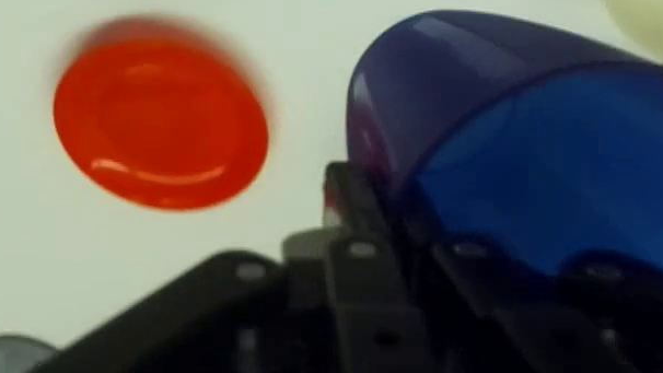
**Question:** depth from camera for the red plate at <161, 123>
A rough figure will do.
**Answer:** Roughly 14 inches

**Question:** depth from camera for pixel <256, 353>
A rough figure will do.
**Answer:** Roughly 5 inches

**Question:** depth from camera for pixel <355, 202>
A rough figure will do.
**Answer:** Roughly 6 inches

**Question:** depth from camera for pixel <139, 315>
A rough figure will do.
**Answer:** Roughly 4 inches

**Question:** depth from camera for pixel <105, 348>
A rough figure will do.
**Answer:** Roughly 4 inches

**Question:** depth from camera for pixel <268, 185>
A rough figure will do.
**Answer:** Roughly 15 inches

